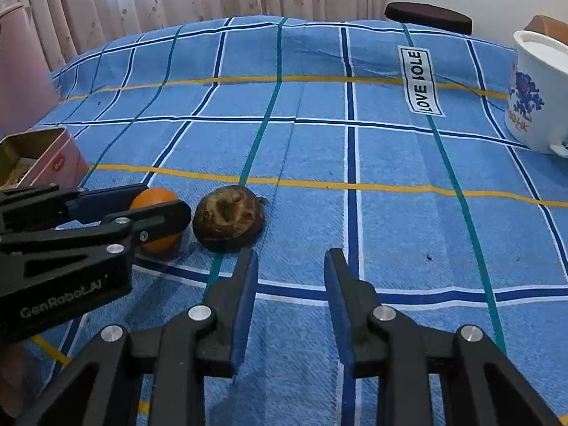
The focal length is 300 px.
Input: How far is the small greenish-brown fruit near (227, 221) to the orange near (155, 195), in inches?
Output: 2
